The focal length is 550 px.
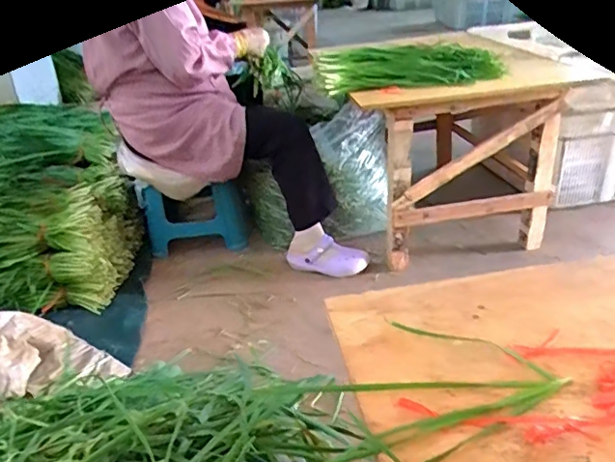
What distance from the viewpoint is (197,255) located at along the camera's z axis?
1655mm

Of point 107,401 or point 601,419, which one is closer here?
point 601,419

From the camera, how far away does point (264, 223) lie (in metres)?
1.697

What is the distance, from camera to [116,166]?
4.681ft

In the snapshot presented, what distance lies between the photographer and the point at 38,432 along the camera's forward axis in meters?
0.534

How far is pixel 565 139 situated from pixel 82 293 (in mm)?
1411

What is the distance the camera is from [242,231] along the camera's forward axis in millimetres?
1733

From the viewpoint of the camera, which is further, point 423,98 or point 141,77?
point 423,98

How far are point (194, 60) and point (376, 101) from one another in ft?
1.427

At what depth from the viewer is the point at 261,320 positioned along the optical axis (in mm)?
1325

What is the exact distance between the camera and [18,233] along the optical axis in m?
1.206

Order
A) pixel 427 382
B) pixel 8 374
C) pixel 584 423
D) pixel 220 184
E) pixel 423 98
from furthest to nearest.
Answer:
pixel 220 184
pixel 423 98
pixel 8 374
pixel 427 382
pixel 584 423

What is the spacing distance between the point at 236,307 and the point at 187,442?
0.855 meters

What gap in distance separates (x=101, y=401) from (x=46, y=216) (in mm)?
787

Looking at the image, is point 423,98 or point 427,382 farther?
point 423,98

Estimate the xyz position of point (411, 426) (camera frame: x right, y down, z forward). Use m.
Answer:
(0.074, 0.140, 0.390)

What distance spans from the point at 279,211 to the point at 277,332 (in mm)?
405

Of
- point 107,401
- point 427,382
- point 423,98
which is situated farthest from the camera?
point 423,98

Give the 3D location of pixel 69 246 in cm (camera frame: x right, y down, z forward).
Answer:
(-56.0, 3.8, 128.8)

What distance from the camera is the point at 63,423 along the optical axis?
54.8 cm

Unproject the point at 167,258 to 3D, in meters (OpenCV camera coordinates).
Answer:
(-0.420, 0.083, 1.639)

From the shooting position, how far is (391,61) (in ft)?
4.481

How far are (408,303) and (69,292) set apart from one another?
105.8 centimetres
